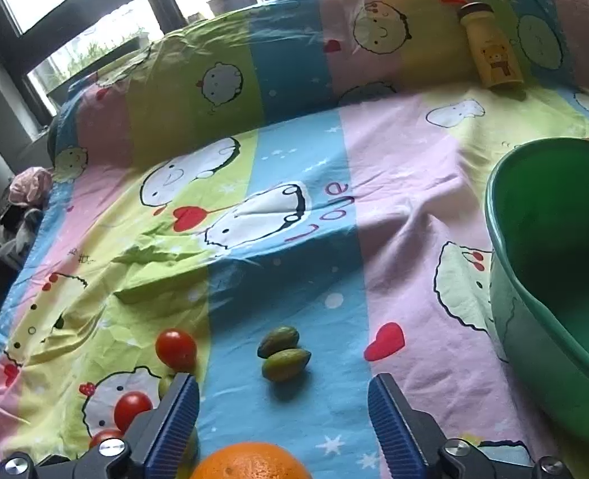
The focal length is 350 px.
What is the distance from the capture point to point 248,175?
414 millimetres

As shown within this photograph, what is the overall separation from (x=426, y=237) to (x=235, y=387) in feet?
0.537

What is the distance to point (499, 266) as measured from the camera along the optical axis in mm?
129

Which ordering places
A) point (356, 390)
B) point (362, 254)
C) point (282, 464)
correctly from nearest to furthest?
point (282, 464), point (356, 390), point (362, 254)

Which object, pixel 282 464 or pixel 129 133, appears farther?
pixel 129 133

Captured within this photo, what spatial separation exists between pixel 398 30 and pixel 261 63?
0.733 ft

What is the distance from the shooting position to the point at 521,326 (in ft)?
0.383

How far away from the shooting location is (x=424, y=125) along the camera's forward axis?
37.7 cm

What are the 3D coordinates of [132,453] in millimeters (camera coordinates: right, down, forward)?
(-41, 53, 68)

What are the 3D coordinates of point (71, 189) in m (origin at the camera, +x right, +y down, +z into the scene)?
(-0.406, -0.107, 0.541)

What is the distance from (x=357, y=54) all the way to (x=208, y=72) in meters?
0.241

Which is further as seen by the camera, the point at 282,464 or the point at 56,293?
the point at 56,293

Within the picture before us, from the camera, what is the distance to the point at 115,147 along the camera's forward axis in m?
0.563

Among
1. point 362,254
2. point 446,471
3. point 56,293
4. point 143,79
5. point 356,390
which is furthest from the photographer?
point 143,79

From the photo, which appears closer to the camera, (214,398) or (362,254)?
(214,398)

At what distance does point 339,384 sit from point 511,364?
3.97 inches

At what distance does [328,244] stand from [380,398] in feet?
0.515

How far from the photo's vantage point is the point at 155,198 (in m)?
0.453

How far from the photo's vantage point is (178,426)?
3.54 inches

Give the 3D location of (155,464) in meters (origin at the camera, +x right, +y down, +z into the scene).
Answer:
(-0.035, 0.055, 0.069)

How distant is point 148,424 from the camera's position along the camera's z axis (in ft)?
0.268

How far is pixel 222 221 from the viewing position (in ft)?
1.088

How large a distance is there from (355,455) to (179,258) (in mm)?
234
